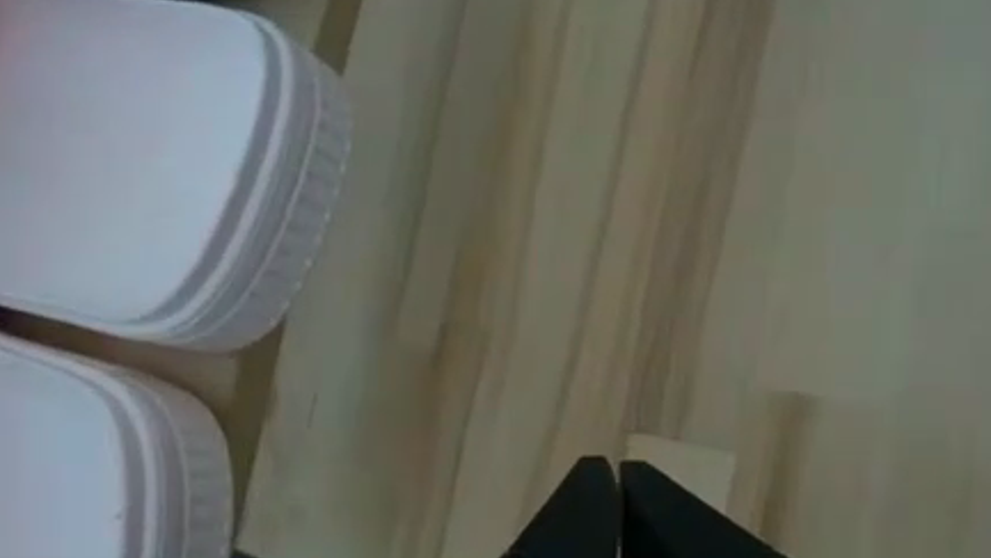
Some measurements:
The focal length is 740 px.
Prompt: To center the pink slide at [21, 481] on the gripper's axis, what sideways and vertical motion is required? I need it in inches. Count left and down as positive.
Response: [5.0, 0.9]

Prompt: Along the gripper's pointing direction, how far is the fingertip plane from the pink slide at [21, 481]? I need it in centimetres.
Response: 4.7

